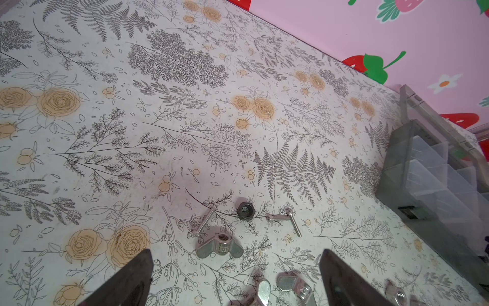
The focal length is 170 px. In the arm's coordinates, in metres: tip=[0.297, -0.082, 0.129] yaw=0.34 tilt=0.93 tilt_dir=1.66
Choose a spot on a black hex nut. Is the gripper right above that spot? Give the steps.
Black hex nut: pixel (247, 211)
Going straight down, the gripper lands at: (207, 248)
Gap right in the image ≈ 0.051 m
Gap up in the image ≈ 0.041 m
Image right, in the arm's axes = (cos(yaw), sin(yaw)) = (cos(0.34), sin(0.34)) = (0.943, 0.333)
Image up, in the arm's axes = (-sin(yaw), cos(yaw)) = (-0.333, 0.943)
Move = gap right × image right + gap up × image up = 0.051 × (0.943, 0.333) + 0.041 × (-0.333, 0.943) = (0.034, 0.056) m
New position = tip + move = (0.297, -0.082) + (0.034, 0.056) = (0.331, -0.026) m
Distance to move = √(0.034² + 0.056²) = 0.066 m
Lined up (within 0.02 m)? 0.066 ≥ 0.02, so no
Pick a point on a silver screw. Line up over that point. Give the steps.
Silver screw: pixel (196, 232)
Going straight down, the gripper lands at: (207, 248)
Gap right in the image ≈ -0.014 m
Gap up in the image ≈ 0.015 m
Image right, in the arm's axes = (cos(yaw), sin(yaw)) = (cos(0.34), sin(0.34)) = (0.943, 0.333)
Image up, in the arm's axes = (-sin(yaw), cos(yaw)) = (-0.333, 0.943)
Move = gap right × image right + gap up × image up = -0.014 × (0.943, 0.333) + 0.015 × (-0.333, 0.943) = (-0.018, 0.009) m
New position = tip + move = (0.297, -0.082) + (-0.018, 0.009) = (0.279, -0.073) m
Distance to move = √((-0.018)² + 0.009²) = 0.02012 m
Lined up before the move (within 0.02 m)? 0.02012 ≥ 0.02, so no
